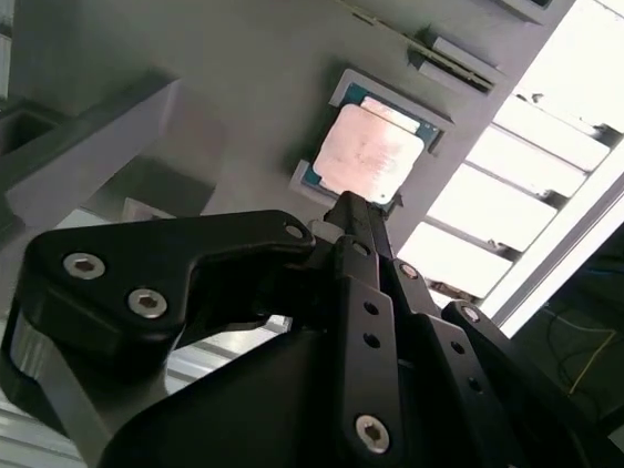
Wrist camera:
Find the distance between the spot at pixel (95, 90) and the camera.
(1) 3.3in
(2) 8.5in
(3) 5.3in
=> 2
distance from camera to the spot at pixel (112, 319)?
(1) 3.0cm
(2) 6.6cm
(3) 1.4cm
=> 2
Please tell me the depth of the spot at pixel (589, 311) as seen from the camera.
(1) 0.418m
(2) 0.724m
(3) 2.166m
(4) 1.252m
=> 4
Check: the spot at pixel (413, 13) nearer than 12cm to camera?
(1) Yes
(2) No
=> 2
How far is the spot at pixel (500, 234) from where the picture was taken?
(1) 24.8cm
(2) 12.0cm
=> 1
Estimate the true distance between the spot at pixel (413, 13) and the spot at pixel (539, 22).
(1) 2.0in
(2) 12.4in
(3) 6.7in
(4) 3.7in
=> 1
